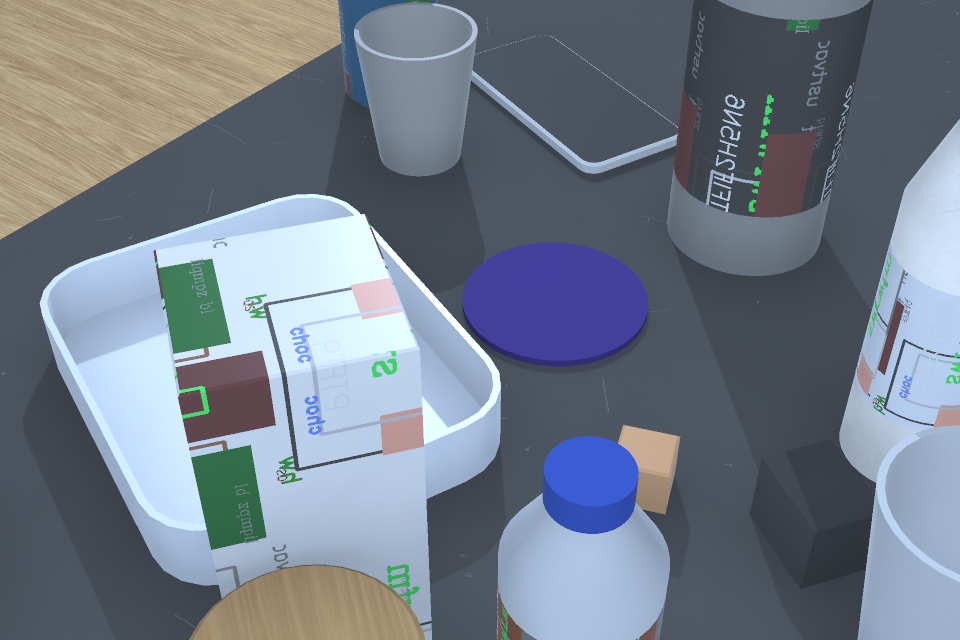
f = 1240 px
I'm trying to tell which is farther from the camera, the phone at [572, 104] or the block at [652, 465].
phone
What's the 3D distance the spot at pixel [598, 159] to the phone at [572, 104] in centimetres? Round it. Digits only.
7
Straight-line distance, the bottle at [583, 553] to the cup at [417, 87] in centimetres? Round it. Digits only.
39
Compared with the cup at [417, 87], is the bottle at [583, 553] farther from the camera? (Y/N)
N
